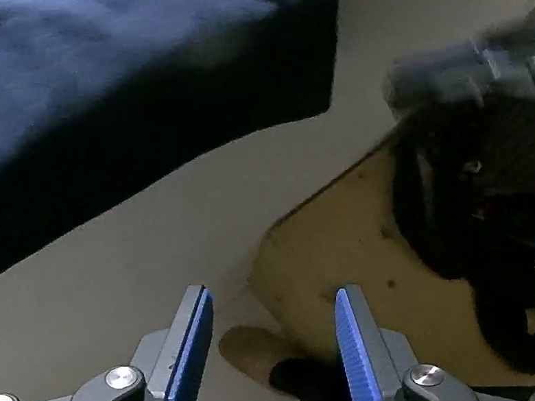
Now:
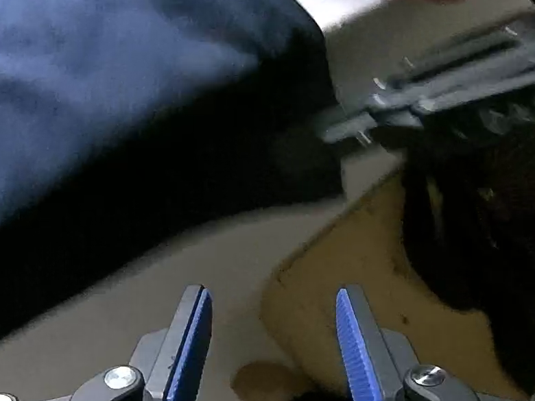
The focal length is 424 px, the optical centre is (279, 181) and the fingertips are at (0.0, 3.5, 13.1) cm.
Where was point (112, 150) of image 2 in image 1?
[147, 80]
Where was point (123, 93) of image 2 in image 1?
[159, 31]
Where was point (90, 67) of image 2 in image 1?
[129, 7]
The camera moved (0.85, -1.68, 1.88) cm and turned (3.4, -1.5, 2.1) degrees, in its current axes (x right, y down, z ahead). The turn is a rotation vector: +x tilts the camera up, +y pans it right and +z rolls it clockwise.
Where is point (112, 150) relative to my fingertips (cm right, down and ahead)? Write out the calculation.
Same point in image 1: (147, 80)
Lens distortion: small
With the camera's turn undone = (147, 80) rotated by (-3.4, 1.5, -2.1) degrees = (157, 112)
Disparity in x = 157 - 112 = 45 px
Pixels from centre = 157 - 279 = -122 px
Depth = (focal length · move right - pixels from centre · move ahead) / disparity = (424 · 0.85 - (-122) · 1.88) / 45 = (360.4 - (-229.36)) / 45 = 589.76 / 45 = 13.1 cm
Right of the camera ≈ -5.5 cm
Down from the camera ≈ -1.0 cm
From the fingertips = (right, down, depth) - fingertips = (-5.5, -1.0, 13.1) - (0.0, 3.5, 13.1) = (-5.5, -4.5, 0.0) cm
Between the fingers? no
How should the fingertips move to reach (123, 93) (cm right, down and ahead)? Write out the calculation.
Same point in image 1: (159, 31)
Lens distortion: significant, but it mostly cancels in the depth
With the camera's turn undone = (159, 31) rotated by (-3.4, 1.5, -2.1) degrees = (168, 64)
Disparity in x = 168 - 123 = 45 px
Pixels from centre = 168 - 279 = -111 px
Depth = (focal length · move right - pixels from centre · move ahead) / disparity = (424 · 0.85 - (-111) · 1.88) / 45 = (360.4 - (-208.68)) / 45 = 569.08 / 45 = 12.6 cm
Right of the camera ≈ -5.0 cm
Down from the camera ≈ -2.8 cm
From the fingertips = (right, down, depth) - fingertips = (-5.0, -2.8, 12.6) - (0.0, 3.5, 13.1) = (-5.0, -6.3, -0.5) cm
Between the fingers? no
